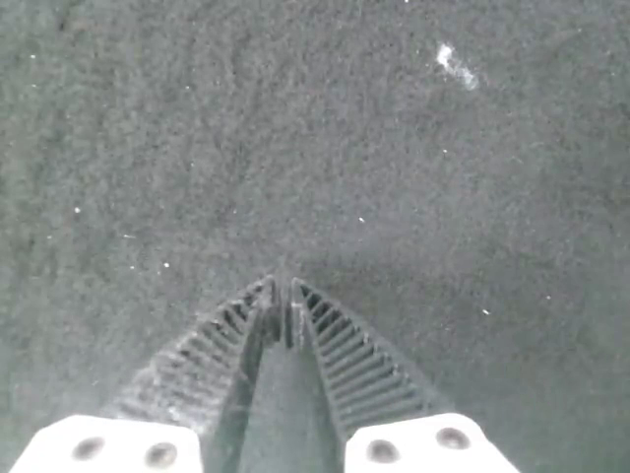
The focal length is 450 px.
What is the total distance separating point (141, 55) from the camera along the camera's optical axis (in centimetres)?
13.7

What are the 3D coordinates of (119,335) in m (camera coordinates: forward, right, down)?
(0.131, -0.056, 0.031)

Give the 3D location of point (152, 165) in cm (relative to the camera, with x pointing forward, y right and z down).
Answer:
(13.4, -4.7, -1.9)

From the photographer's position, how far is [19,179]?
137mm

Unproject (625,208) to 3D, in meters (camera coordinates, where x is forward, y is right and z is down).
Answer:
(0.132, 0.093, -0.006)

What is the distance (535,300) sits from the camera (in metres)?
0.129

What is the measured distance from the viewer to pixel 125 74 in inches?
5.40

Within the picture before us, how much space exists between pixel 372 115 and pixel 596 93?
6.7 centimetres

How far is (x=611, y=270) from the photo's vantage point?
0.424ft

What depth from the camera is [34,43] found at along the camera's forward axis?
0.455ft

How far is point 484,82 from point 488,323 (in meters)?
0.071

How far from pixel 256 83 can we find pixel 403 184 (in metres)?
0.054

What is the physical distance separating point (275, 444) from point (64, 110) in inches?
4.68

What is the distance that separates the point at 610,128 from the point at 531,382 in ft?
0.258

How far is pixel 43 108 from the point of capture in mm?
137

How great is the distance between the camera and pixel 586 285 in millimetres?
129

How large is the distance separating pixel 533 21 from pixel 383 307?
9.7 cm

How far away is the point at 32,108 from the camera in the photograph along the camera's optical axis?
137 mm
